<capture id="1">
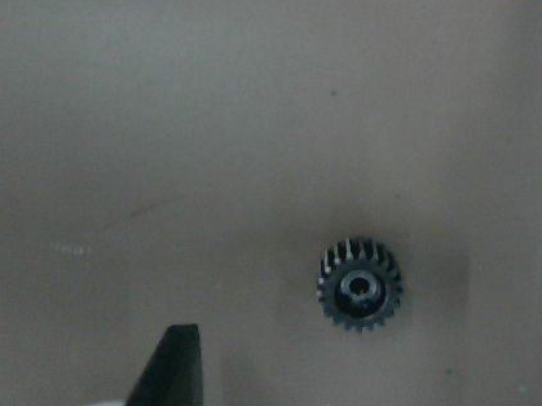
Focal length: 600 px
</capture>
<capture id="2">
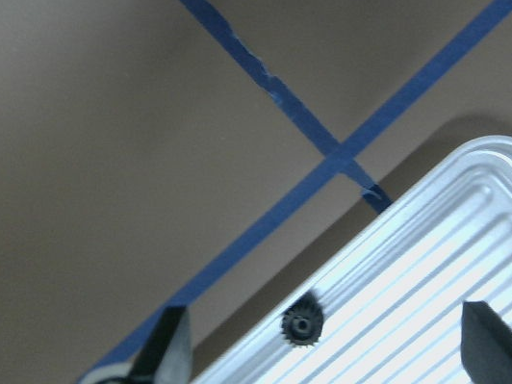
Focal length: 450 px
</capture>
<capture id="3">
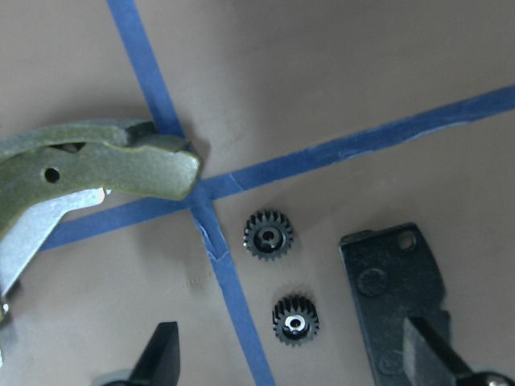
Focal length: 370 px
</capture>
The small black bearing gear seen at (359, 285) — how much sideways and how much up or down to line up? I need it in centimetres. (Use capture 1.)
Left 0.5 cm, up 1.4 cm
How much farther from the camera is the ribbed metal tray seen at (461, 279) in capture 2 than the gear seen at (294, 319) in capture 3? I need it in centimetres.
4.9 cm
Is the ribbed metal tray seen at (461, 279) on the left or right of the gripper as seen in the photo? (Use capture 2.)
Right
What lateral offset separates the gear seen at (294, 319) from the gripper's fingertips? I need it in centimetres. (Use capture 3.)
Right 0.4 cm
